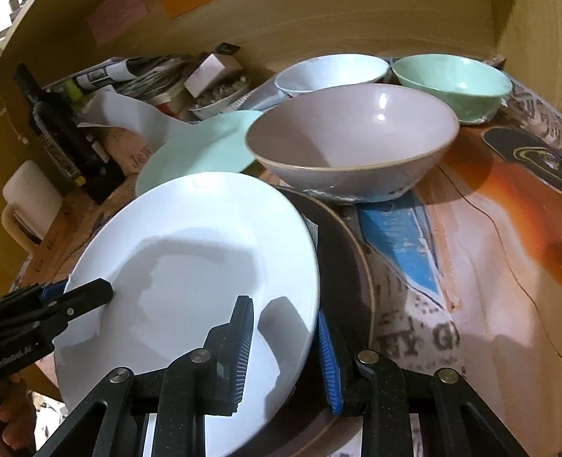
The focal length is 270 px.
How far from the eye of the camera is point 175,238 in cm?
17.6

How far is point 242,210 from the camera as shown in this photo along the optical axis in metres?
0.156

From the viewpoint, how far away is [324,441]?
9.8 cm

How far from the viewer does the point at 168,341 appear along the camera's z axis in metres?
0.137

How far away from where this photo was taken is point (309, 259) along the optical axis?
4.69 inches

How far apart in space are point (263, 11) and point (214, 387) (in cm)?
45.6

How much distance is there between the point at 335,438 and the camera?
0.321ft

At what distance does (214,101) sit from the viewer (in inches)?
14.18

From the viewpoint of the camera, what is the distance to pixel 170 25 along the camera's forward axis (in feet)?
1.115

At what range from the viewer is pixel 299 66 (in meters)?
0.335

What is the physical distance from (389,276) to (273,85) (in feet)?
1.057

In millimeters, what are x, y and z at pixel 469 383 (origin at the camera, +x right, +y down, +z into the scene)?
(88, 70, 86)

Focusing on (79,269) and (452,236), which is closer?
(452,236)

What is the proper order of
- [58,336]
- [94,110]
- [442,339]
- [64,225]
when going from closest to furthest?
[442,339] → [58,336] → [94,110] → [64,225]

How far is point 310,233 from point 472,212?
0.374ft

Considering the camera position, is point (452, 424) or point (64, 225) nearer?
point (452, 424)

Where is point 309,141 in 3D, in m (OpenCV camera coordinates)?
(0.026, -0.080, 0.240)

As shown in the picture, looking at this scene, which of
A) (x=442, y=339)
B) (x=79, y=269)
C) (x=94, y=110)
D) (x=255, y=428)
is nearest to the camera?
(x=255, y=428)

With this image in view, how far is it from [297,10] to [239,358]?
17.26 inches

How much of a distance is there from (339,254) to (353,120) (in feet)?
0.512

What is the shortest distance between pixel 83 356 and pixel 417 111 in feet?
1.037

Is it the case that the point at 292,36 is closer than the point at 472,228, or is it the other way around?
the point at 472,228

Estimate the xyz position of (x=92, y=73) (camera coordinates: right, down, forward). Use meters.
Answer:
(-0.292, -0.247, 0.290)
